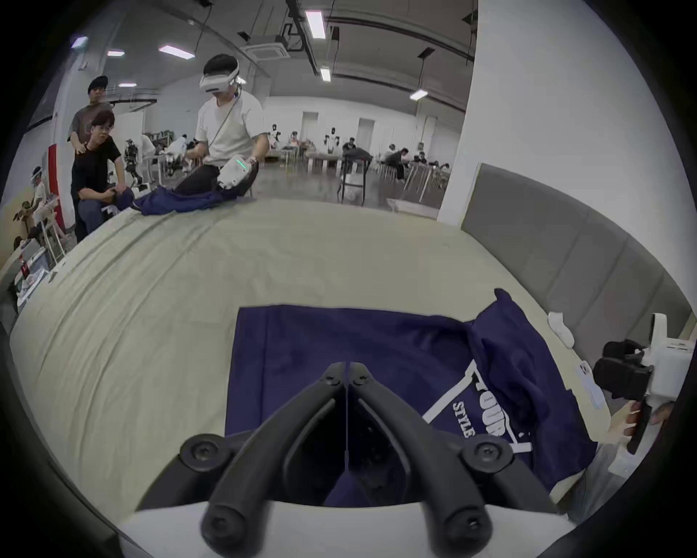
Question: Is pixel (289, 376) nearer to the point the photo was taken from than pixel (450, 306)? (Y/N)
Answer: Y

Question: Distance, pixel (278, 254) to pixel (450, 306), in centimeters? Leave out the unit.
Answer: 42.4

Question: Pixel (352, 153): more than 600 centimeters from the lens or not? (Y/N)
Answer: N

Question: Pixel (252, 246) is how far from the camera, in centimeters? Leave out the unit.
Answer: 49.7

Question: Camera-to-pixel (278, 254) range, in centimeters? Leave out the unit.
Answer: 48.4

Question: Check if pixel (191, 212) is closer to camera than pixel (306, 336). (Y/N)
Answer: N

Question: Give me the direct distance from pixel (289, 376) to pixel (191, 212). In centimeters, please. Leave out the unit.
Answer: 79.6

